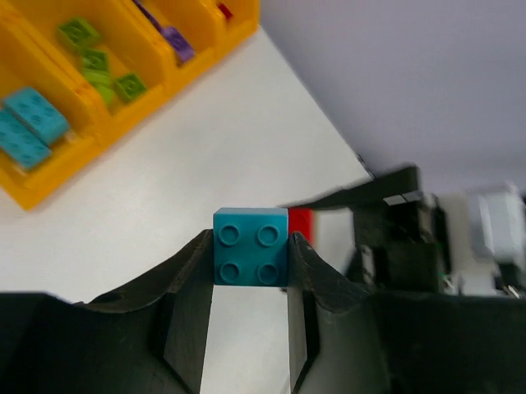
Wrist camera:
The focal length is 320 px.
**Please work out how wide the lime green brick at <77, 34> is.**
45 millimeters

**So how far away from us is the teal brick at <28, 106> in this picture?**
334 millimeters

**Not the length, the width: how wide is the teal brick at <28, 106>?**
35 millimeters

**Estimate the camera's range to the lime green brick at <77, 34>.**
402 millimeters

